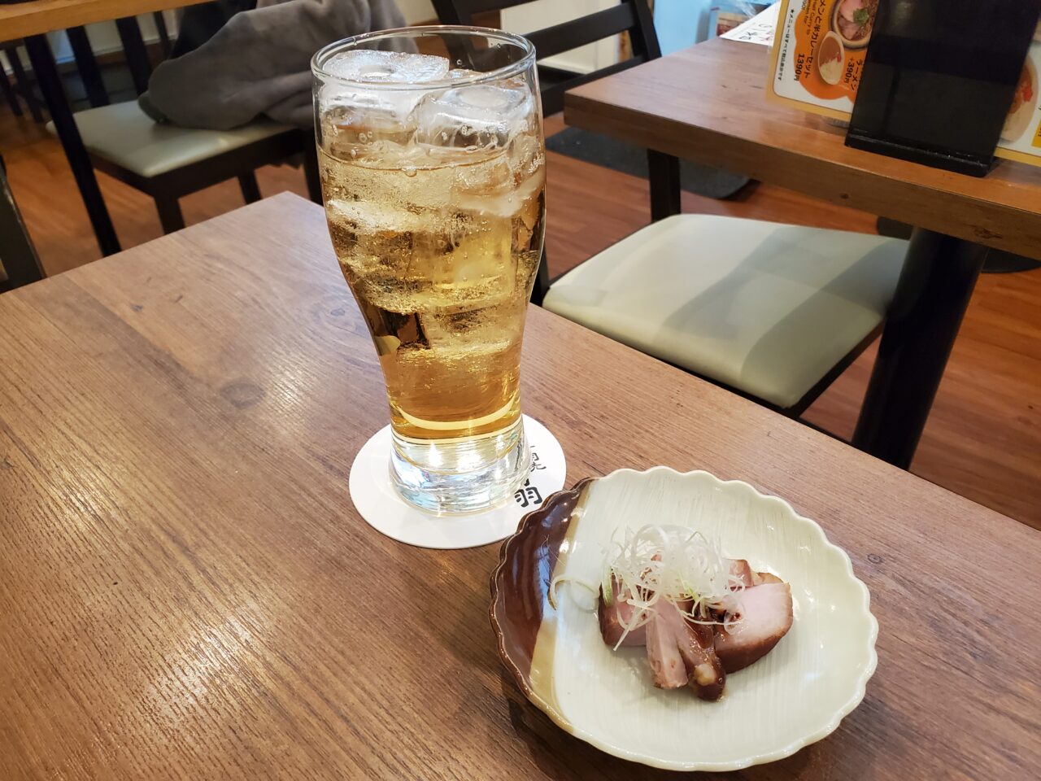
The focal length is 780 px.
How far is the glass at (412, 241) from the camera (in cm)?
28.8
